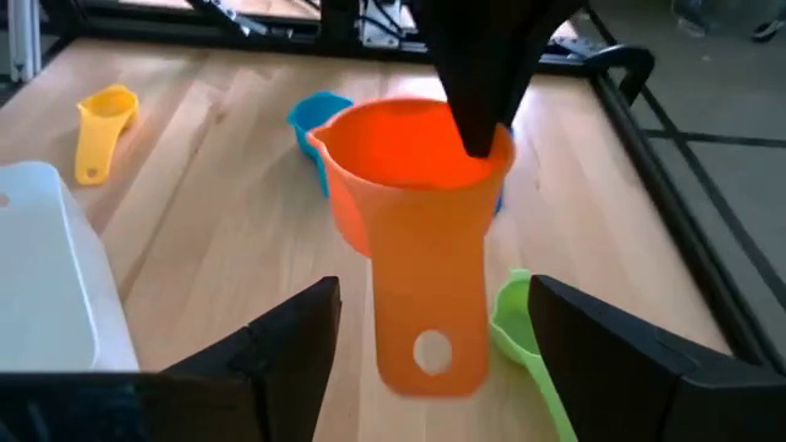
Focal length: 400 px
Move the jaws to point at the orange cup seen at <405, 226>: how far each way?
Move the gripper 0.7cm left and 1.3cm up.
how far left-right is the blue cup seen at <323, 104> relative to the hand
Roughly 8.8cm left.
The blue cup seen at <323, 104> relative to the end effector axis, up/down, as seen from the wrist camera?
About 2.4cm up.
